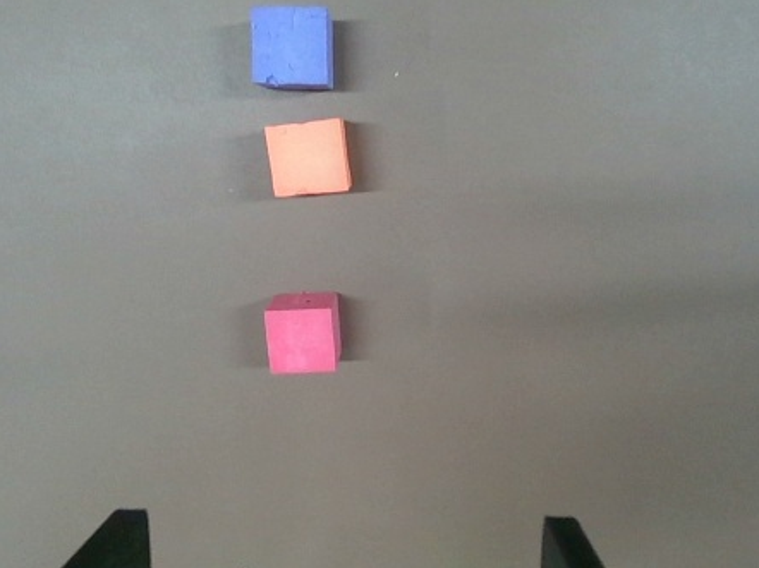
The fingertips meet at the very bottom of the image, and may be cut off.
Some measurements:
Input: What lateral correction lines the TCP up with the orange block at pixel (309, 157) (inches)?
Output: Left by 2 inches
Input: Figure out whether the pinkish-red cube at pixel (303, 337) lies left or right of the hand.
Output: Left
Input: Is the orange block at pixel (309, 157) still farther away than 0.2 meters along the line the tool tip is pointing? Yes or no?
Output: Yes
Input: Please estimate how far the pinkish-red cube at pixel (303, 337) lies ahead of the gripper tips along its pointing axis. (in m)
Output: Around 0.43 meters
